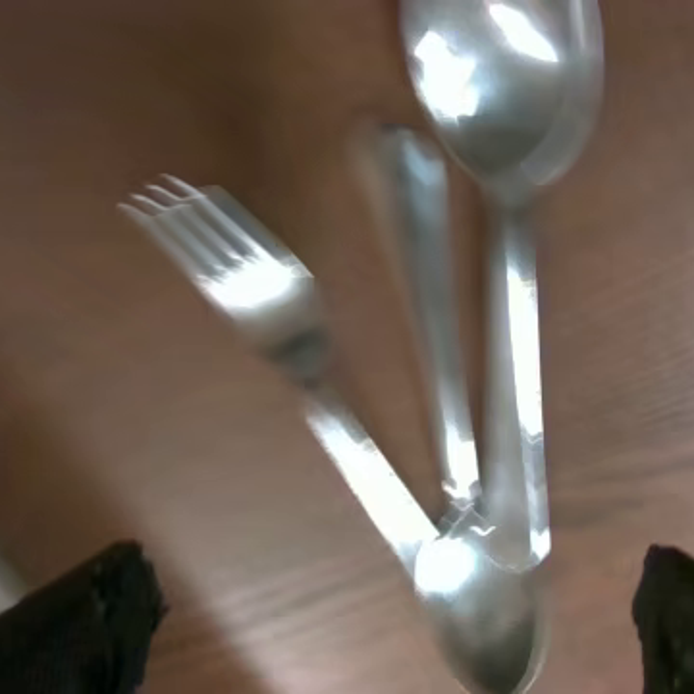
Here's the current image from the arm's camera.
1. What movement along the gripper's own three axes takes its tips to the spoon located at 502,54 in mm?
right 29 mm, up 72 mm, forward 112 mm
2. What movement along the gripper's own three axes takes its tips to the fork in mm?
left 49 mm, up 8 mm, forward 125 mm
